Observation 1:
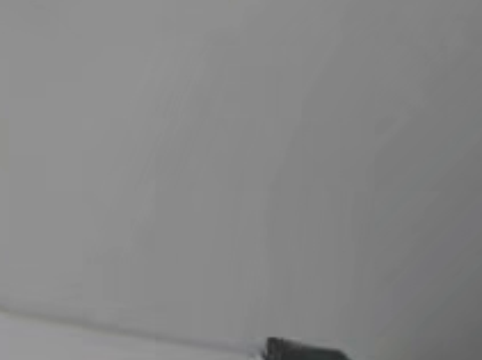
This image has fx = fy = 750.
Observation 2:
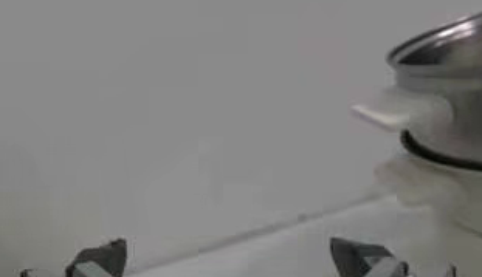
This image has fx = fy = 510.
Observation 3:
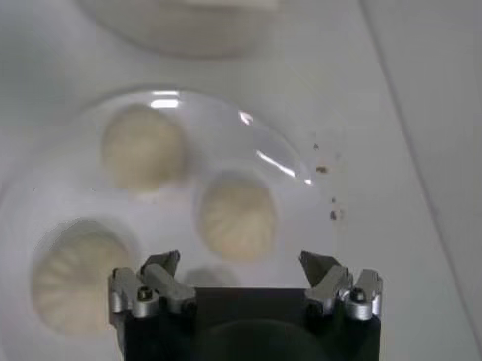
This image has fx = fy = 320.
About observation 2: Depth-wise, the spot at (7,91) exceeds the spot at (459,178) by 27.3 centimeters.
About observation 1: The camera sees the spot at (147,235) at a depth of 58.7 centimeters.
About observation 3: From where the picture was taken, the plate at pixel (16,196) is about 26.0 centimeters away.
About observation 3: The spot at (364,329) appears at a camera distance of 14.4 centimeters.
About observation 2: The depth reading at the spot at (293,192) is 71.3 centimeters.
